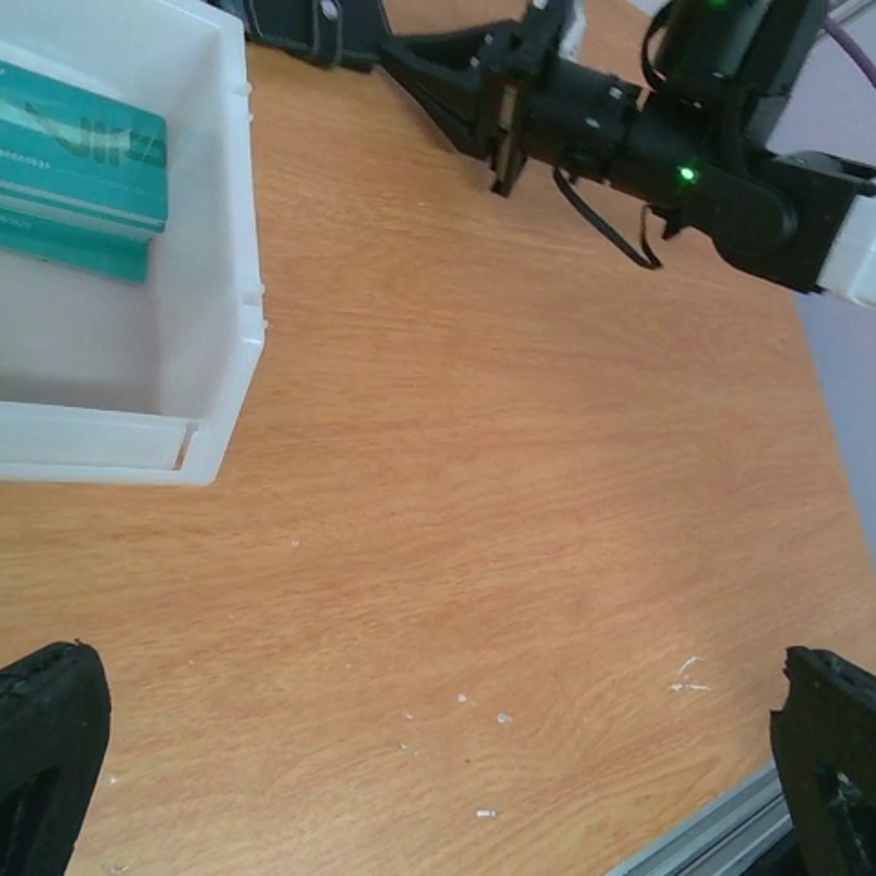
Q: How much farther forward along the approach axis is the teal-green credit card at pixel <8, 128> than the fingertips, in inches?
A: About 8.7 inches.
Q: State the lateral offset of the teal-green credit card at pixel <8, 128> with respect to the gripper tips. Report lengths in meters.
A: Left by 0.168 meters.
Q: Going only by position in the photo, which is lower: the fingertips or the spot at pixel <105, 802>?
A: The spot at pixel <105, 802>.
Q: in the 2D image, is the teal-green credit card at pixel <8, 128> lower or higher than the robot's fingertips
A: Higher.
